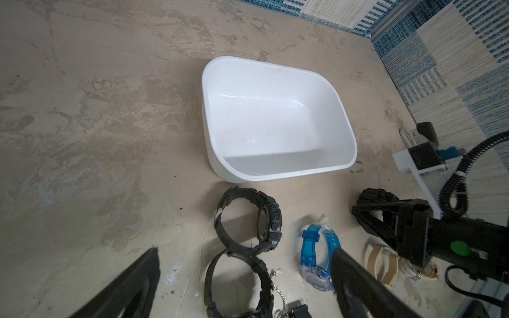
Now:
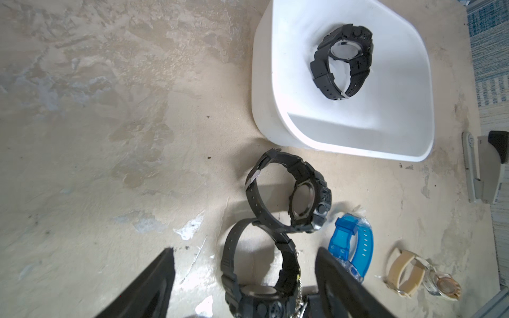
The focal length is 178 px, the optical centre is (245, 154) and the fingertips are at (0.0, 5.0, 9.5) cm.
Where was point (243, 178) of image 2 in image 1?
[212, 218]
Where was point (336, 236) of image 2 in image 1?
[305, 247]
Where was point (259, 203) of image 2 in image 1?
[224, 235]
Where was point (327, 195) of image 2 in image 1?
[277, 213]
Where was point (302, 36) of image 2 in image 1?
[239, 97]
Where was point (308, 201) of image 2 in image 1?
[266, 223]
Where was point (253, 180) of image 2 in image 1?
[217, 217]
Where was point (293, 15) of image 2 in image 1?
[228, 86]
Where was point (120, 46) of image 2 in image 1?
[99, 143]
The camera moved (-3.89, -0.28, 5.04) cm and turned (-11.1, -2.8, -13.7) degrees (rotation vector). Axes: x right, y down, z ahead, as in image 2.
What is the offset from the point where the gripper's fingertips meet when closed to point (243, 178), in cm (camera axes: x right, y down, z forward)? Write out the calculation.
Match in image 1: (212, 218)
Lens distortion: small
Corrected for the turn = (212, 218) rotated by (11.1, 2.8, 13.7) degrees = (213, 173)
Parallax in x = 213 - 243 = -30 px
Pixels from centre = 213 - 245 = -32 px
Depth = (focal length * move right - pixels from centre * move ahead) / parallax = (178 * (-3.89) - (-32) * 5.04) / (-30) = (-692.42 - (-161.28)) / (-30) = -531.14 / (-30) = 17.7 cm
Right of the camera = (x - centre x) * depth / focal length = (243 - 245) * 17.7 / 178 = -0.2 cm
Down from the camera = (y - centre y) * depth / focal length = (178 - 154) * 17.7 / 178 = 2.4 cm
Offset = (right, down, depth) - fingertips = (-0.2, 2.4, 17.7) - (0.0, 5.0, 9.5) = (-0.2, -2.6, 8.2) cm
Would the fingertips close on that exact spot? no
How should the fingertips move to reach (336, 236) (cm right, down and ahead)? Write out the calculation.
Match in image 1: (305, 247)
Lens distortion: small
Corrected for the turn = (305, 247) rotated by (11.1, 2.8, 13.7) degrees = (291, 219)
Parallax in x = 291 - 336 = -45 px
Pixels from centre = 291 - 245 = 46 px
Depth = (focal length * move right - pixels from centre * move ahead) / parallax = (178 * (-3.89) - 46 * 5.04) / (-45) = (-692.42 - 231.84) / (-45) = -924.26 / (-45) = 20.5 cm
Right of the camera ~ 10.5 cm
Down from the camera ~ 8.9 cm
Offset = (right, down, depth) - fingertips = (10.5, 8.9, 20.5) - (0.0, 5.0, 9.5) = (10.5, 3.9, 11.0) cm
Would the fingertips close on that exact spot? no
